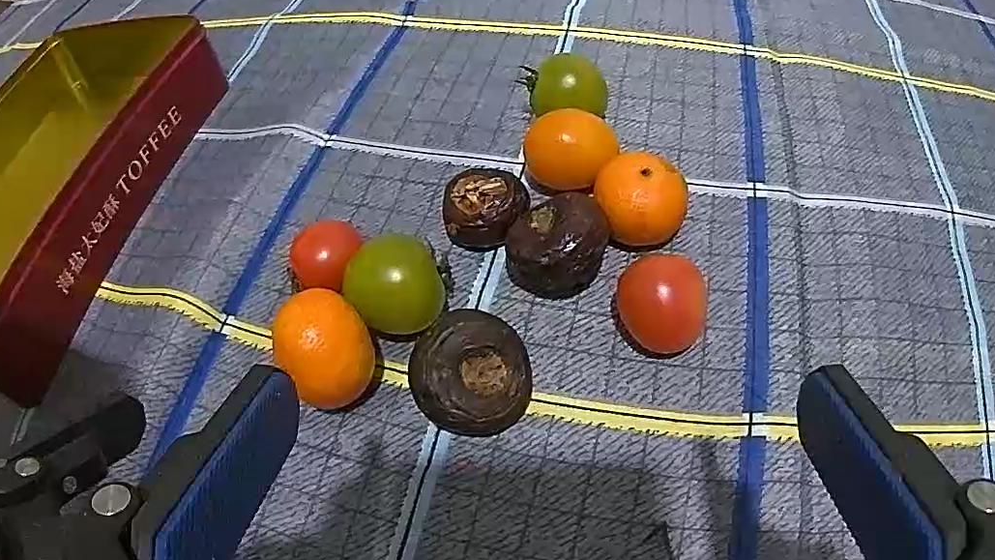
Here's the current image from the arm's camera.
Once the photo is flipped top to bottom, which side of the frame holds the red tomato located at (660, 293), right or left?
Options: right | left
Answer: right
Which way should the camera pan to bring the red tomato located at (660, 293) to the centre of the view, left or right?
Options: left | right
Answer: right
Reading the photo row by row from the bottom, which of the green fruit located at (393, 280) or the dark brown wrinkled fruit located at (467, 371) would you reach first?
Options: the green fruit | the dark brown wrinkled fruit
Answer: the dark brown wrinkled fruit
